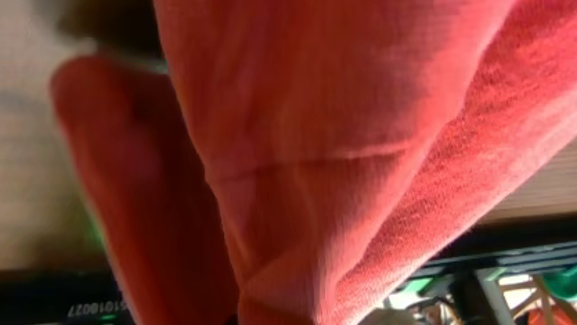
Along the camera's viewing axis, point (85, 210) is 20.8cm out.
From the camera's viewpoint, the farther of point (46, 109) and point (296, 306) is point (46, 109).
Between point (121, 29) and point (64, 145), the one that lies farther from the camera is point (64, 145).
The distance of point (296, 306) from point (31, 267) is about 21.4cm.
